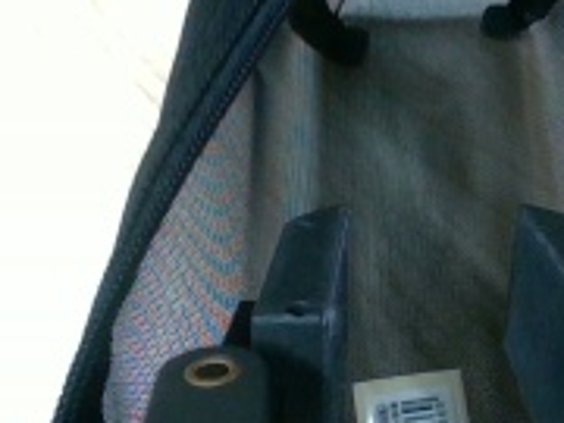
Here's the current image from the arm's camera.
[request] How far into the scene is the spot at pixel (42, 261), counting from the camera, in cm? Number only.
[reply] 17.1
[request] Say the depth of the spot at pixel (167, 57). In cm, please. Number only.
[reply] 18.1
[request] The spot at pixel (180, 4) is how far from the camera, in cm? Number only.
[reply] 18.5
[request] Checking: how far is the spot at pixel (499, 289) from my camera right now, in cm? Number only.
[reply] 15.0
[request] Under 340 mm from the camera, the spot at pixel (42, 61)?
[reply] Yes
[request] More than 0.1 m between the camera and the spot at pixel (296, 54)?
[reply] Yes
